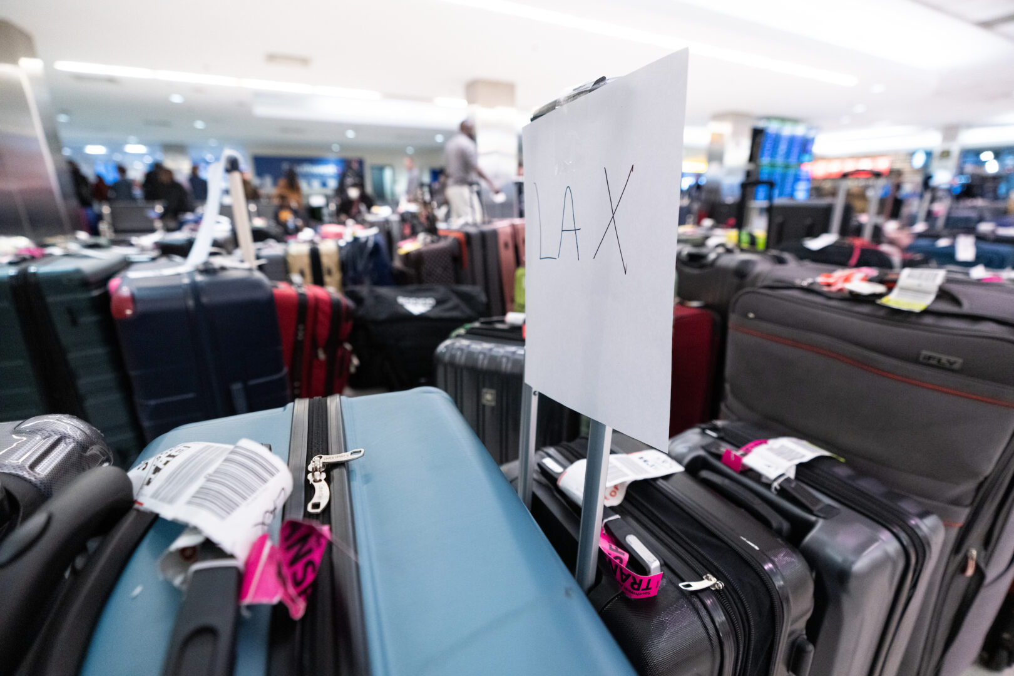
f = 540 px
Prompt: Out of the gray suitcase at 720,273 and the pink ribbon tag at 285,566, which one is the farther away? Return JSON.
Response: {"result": "gray suitcase"}

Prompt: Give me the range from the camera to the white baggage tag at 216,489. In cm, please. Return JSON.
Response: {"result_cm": 45.8}

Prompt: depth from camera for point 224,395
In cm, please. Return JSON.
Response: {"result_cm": 140.2}

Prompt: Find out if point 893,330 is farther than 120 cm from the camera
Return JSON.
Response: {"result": false}

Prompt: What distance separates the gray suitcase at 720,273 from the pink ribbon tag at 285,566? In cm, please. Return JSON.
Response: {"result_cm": 138.0}

